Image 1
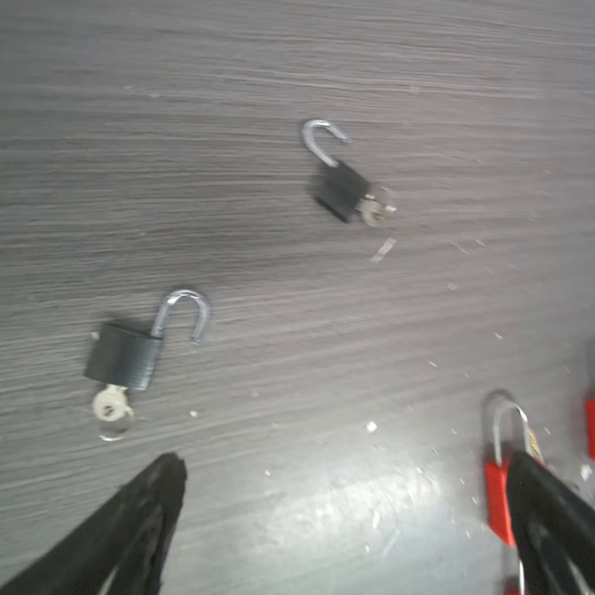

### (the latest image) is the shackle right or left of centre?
left

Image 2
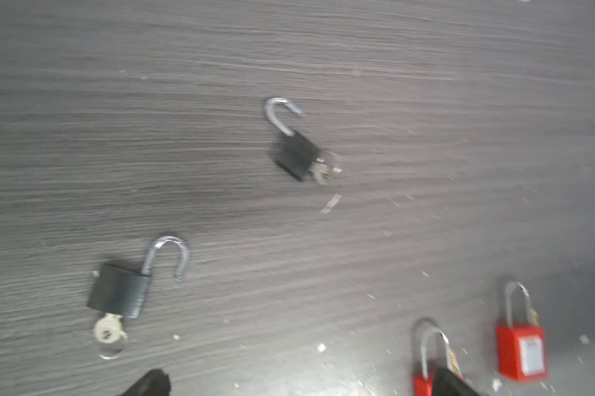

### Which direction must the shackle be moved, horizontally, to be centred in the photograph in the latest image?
right

